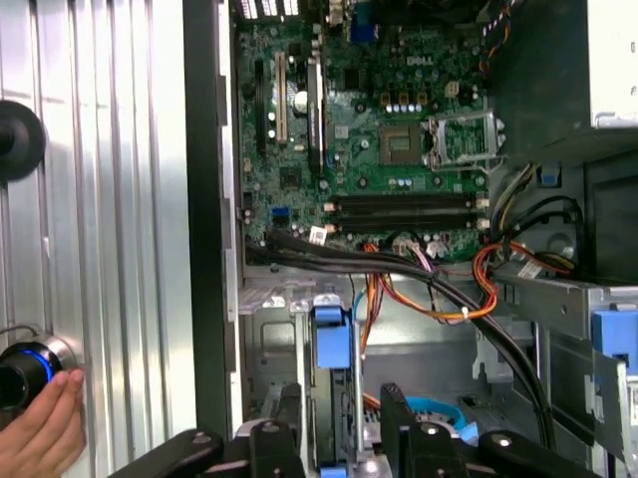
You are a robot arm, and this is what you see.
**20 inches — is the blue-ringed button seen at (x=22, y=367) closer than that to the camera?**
yep

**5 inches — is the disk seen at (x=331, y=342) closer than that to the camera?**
nope

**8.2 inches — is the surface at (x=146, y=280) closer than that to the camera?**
nope

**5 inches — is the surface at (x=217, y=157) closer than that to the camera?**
nope

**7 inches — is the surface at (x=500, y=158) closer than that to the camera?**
nope

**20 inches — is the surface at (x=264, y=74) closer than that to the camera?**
yep

